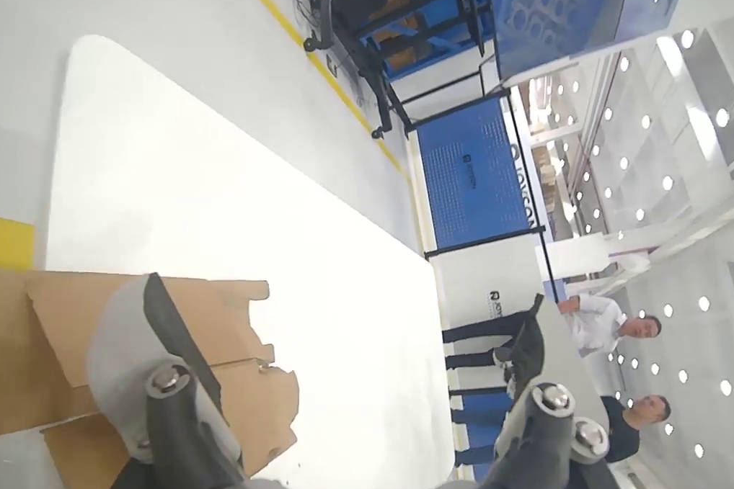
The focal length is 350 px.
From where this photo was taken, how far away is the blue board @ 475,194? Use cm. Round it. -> around 360 cm
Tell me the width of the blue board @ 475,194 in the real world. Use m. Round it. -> around 0.92 m
